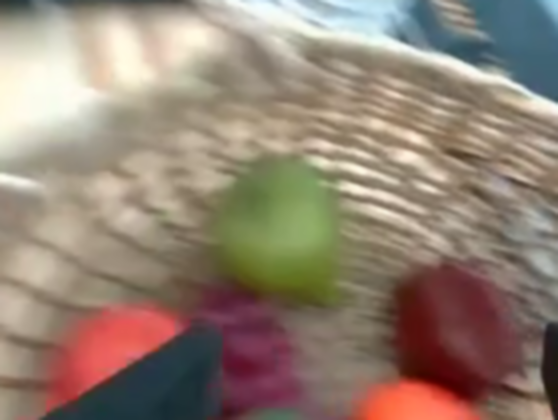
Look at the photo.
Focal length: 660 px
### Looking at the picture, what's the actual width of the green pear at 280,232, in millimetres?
71 mm

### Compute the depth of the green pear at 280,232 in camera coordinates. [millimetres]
343 mm

